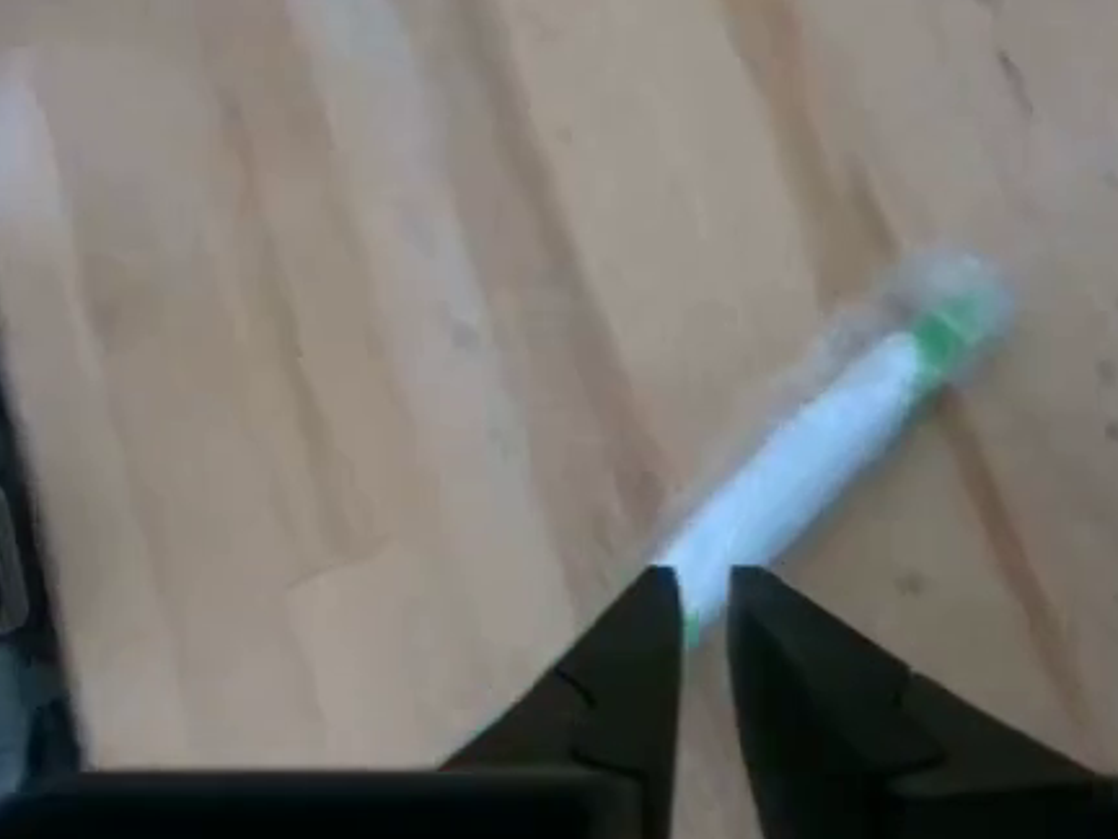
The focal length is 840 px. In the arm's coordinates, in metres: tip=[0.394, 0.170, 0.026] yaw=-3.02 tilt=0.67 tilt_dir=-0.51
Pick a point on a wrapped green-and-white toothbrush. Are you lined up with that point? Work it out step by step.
Wrapped green-and-white toothbrush: at (826, 457)
Going straight down, the gripper lands at: (764, 579)
Error right in the picture ≈ 0.011 m
Error up in the picture ≈ 0.019 m
Picture right, in the arm's axes = (cos(yaw), sin(yaw)) = (cos(-3.02), sin(-3.02)) = (-0.993, -0.121)
Picture up, in the arm's axes = (-sin(yaw), cos(yaw)) = (0.121, -0.993)
Move = error right · picture right + error up · picture up = 0.011 · (-0.993, -0.121) + 0.019 · (0.121, -0.993) = (-0.009, -0.020) m
Target = tip + move = (0.394, 0.170) + (-0.009, -0.020) = (0.385, 0.150) m
Distance to move = √((-0.009)² + (-0.020)²) = 0.022 m
Lined up (within 0.02 m)? 0.022 ≥ 0.02, so no
